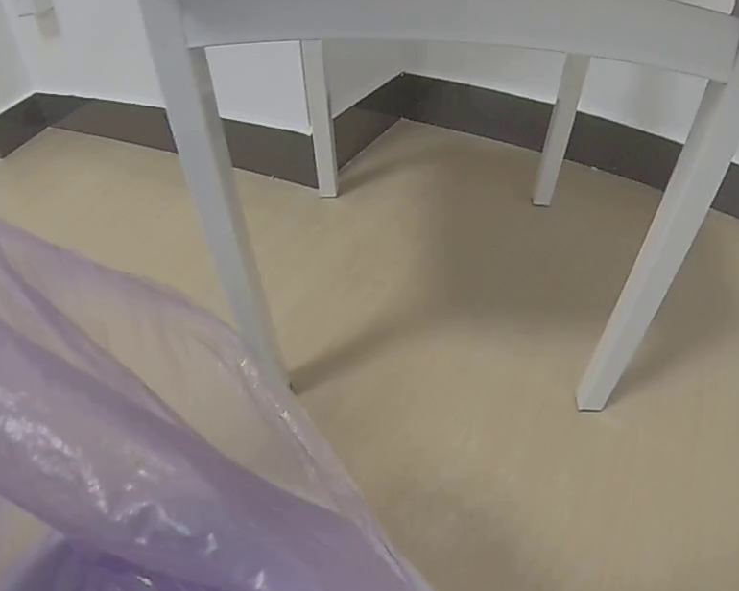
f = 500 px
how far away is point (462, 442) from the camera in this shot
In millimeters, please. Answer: approx. 464 millimeters
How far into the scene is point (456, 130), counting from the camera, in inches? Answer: approx. 36 inches
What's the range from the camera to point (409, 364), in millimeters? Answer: approx. 536 millimeters
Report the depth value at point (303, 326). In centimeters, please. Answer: approx. 58 centimeters
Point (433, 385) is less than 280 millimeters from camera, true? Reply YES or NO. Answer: NO
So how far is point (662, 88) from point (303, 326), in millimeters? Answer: approx. 648 millimeters
